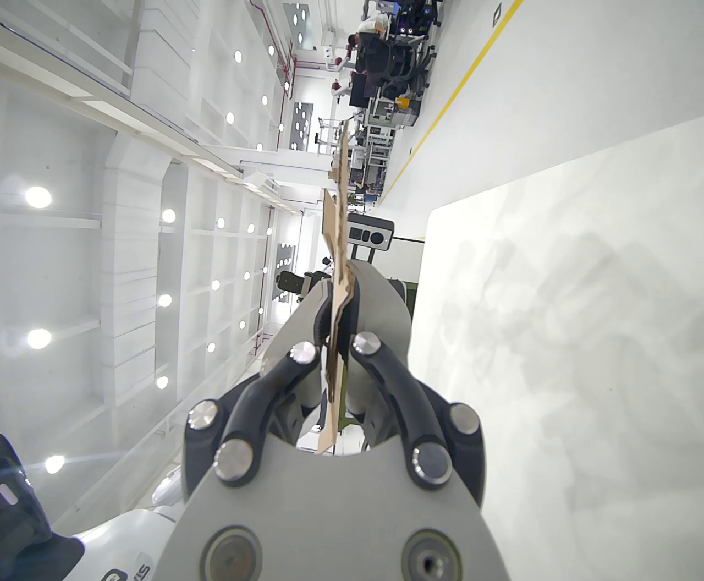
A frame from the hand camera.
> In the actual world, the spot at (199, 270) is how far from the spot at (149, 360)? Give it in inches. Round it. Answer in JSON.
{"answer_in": 73}
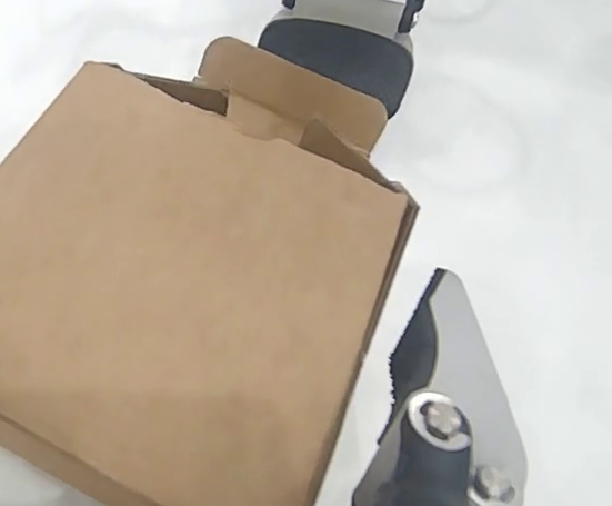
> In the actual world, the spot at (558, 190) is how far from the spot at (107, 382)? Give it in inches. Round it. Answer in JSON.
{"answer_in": 9}
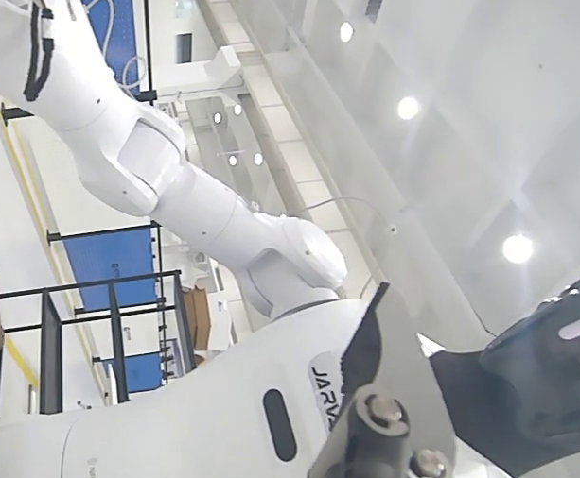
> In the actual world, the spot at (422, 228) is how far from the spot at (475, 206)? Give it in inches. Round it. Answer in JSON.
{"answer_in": 23}
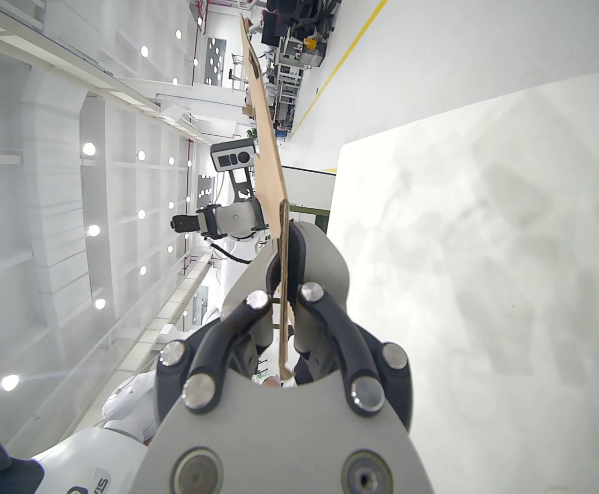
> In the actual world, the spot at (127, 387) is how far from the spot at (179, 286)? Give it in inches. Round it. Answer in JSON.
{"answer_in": 268}
